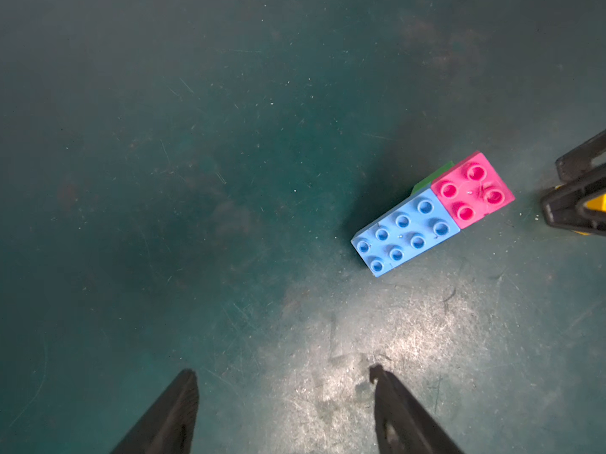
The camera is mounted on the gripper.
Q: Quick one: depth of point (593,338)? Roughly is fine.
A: 244 mm
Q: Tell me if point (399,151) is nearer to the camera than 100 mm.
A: nope
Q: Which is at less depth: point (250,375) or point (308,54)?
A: point (250,375)
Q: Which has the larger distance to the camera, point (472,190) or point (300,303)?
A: point (300,303)
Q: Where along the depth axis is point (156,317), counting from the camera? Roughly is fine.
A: 201 mm
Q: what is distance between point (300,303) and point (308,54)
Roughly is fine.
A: 190 mm
